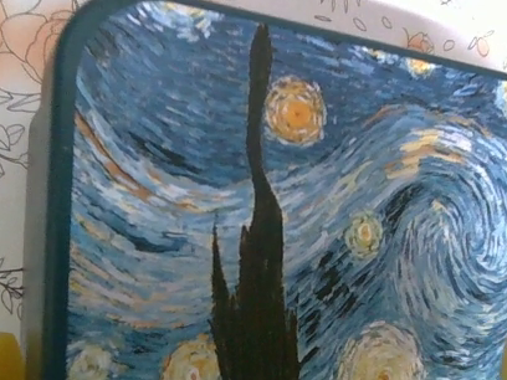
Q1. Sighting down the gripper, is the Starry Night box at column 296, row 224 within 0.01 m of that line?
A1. no

